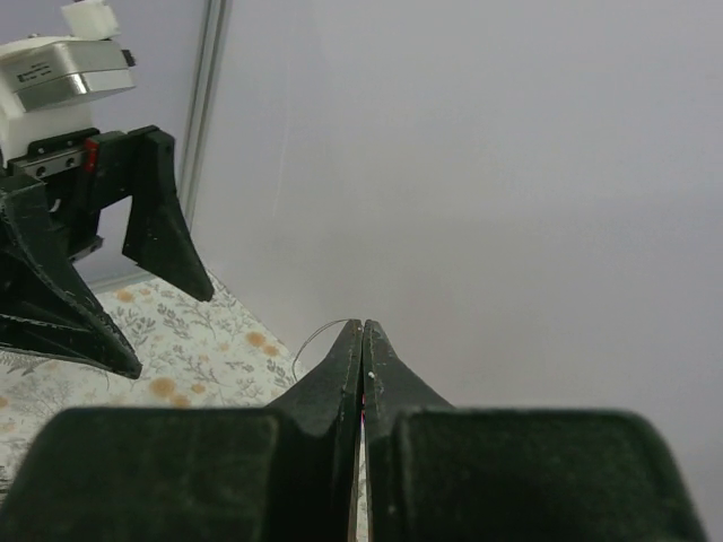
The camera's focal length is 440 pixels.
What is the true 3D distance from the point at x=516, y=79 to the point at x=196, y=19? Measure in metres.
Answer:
The real-world distance between the point at x=516, y=79 and the point at x=196, y=19 is approximately 0.543 m.
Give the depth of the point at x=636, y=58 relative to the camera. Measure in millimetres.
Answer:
Measured from the camera, the point at x=636, y=58 is 430 mm away.
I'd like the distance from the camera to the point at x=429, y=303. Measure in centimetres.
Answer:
Seen from the camera, the point at x=429, y=303 lies at a depth of 65.2 cm.
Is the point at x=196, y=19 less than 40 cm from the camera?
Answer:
No.
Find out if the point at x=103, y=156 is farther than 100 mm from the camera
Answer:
Yes.
